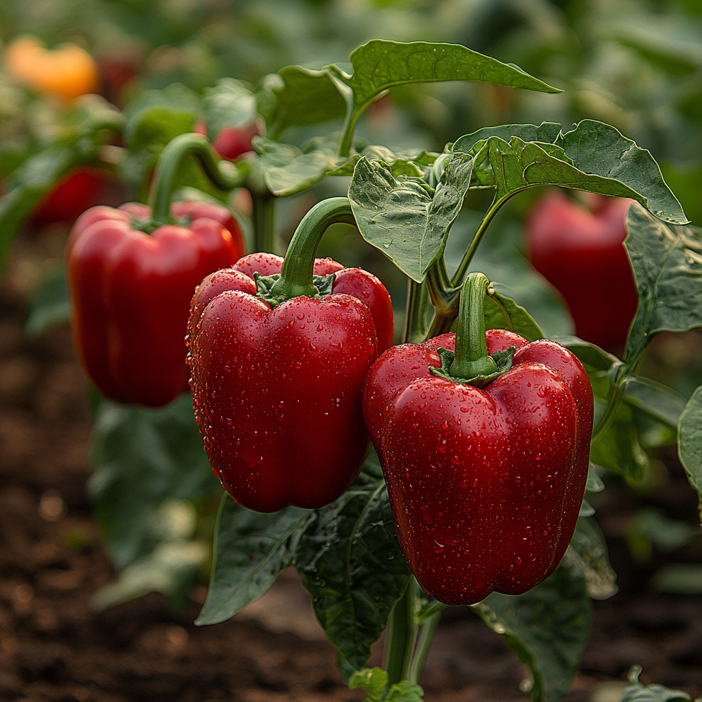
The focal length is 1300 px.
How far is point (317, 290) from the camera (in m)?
0.53
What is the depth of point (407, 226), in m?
0.47
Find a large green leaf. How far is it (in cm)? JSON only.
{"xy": [354, 567], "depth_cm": 55.9}
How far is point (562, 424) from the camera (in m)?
0.49
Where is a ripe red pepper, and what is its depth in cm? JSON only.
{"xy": [481, 454], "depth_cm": 48.0}
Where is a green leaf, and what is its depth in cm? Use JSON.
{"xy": [571, 164], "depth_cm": 48.4}
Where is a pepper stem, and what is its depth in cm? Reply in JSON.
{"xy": [472, 330], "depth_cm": 48.9}
